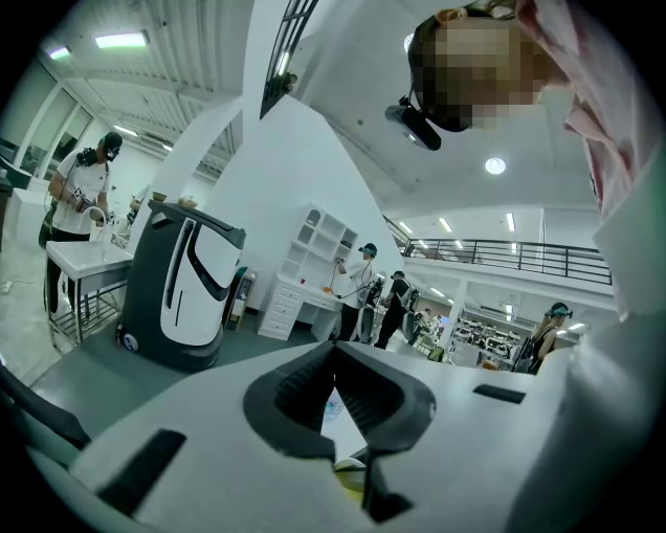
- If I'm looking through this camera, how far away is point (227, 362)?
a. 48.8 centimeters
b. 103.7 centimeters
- b
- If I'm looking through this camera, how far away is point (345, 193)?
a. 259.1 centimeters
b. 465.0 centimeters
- a
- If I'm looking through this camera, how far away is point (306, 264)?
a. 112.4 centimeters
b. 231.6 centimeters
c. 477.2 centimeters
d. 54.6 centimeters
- b
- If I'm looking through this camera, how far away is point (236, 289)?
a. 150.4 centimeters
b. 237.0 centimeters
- a
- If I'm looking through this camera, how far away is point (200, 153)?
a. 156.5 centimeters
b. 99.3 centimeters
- b
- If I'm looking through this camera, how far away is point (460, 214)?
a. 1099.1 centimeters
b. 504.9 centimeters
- b
